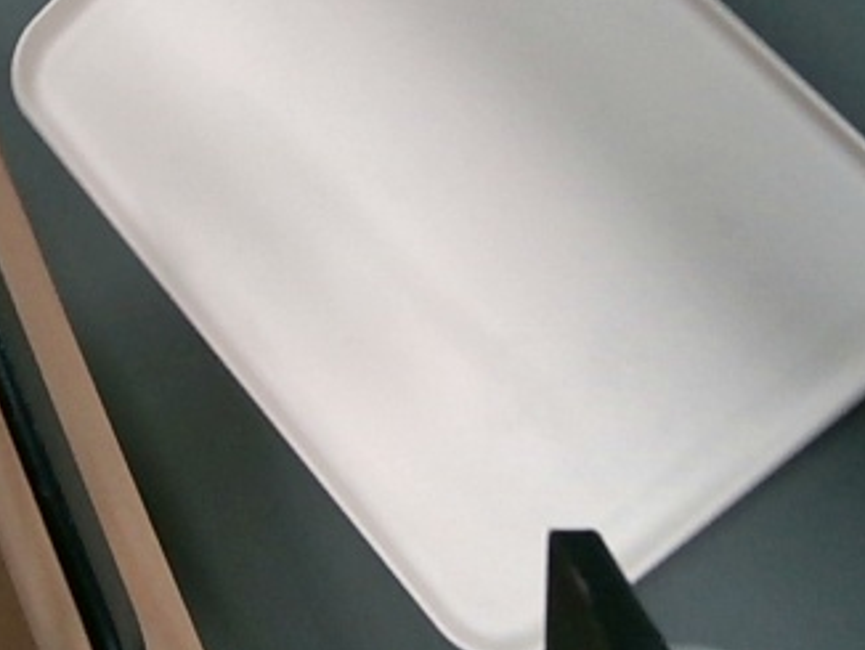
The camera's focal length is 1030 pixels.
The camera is 46.2 centimetres above the table.
